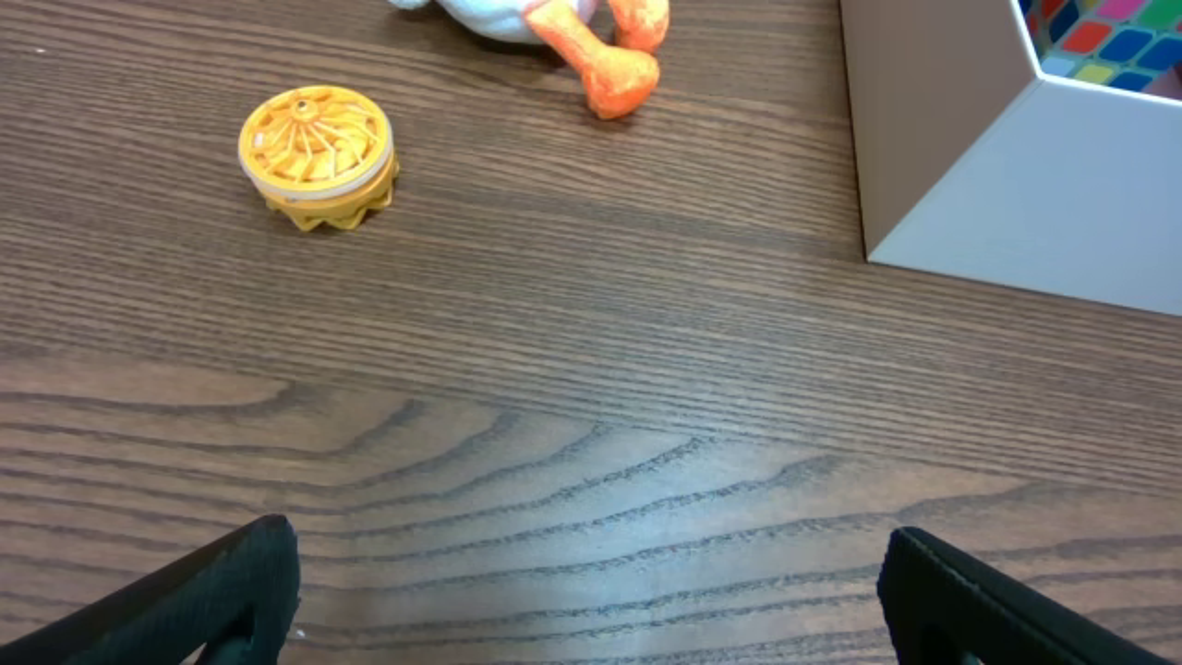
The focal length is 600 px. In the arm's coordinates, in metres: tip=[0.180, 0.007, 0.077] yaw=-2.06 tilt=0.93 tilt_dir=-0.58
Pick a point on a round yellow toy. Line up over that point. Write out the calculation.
Round yellow toy: pixel (318, 157)
Where the gripper would land: (551, 587)
Error right in the picture ~ -0.086 m
Error up in the picture ~ 0.131 m
Picture right, in the arm's axes = (cos(yaw), sin(yaw)) = (cos(-2.06), sin(-2.06)) = (-0.470, -0.883)
Picture up, in the arm's axes = (-sin(yaw), cos(yaw)) = (0.883, -0.470)
Move = error right * picture right + error up * picture up = -0.086 * (-0.470, -0.883) + 0.131 * (0.883, -0.470) = (0.156, 0.014) m
New position = tip + move = (0.180, 0.007) + (0.156, 0.014) = (0.336, 0.021) m
Distance to move = sqrt(0.156**2 + 0.014**2) = 0.157 m
Lined up already (within 0.02 m)? 0.157 >= 0.02, so no
